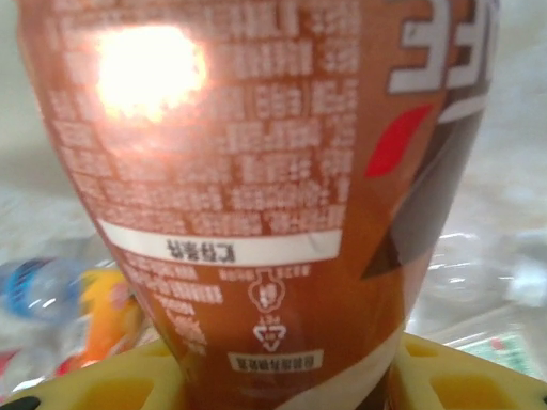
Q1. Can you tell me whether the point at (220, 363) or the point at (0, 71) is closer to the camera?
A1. The point at (220, 363)

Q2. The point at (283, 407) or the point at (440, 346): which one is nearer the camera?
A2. The point at (283, 407)

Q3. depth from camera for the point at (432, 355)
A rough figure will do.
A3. 8 centimetres

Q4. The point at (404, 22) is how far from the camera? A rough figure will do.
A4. 4 centimetres

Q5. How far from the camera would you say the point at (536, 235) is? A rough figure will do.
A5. 28 centimetres

